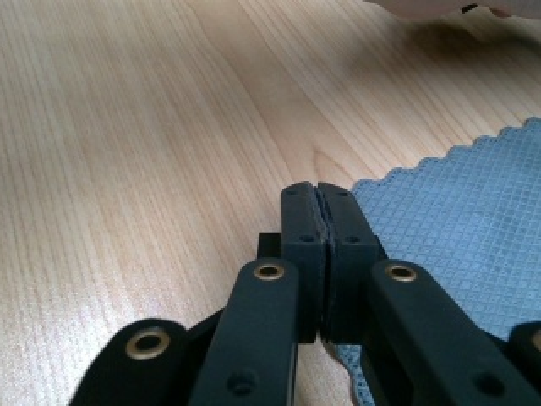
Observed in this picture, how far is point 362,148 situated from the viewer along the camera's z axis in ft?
0.43

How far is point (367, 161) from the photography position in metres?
0.13

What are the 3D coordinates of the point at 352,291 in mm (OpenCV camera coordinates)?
(17, 18, 76)

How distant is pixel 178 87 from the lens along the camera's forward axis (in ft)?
0.46

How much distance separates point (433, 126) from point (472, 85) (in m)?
0.03

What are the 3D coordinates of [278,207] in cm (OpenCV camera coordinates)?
(0.3, 0.1, 11.8)

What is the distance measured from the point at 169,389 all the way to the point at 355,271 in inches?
1.63

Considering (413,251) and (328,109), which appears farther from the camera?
(328,109)

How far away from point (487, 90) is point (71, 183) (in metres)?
0.17

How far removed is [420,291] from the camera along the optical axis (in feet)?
0.21

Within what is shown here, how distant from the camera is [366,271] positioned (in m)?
0.07

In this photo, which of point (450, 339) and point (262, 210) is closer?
point (450, 339)

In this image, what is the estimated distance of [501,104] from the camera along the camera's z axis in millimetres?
149

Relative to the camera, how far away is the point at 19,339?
0.09 meters

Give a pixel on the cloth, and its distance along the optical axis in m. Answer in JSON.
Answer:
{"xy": [499, 220], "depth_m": 0.121}

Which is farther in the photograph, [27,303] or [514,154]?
[514,154]

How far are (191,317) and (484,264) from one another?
0.09 metres

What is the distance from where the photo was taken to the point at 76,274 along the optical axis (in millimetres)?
103
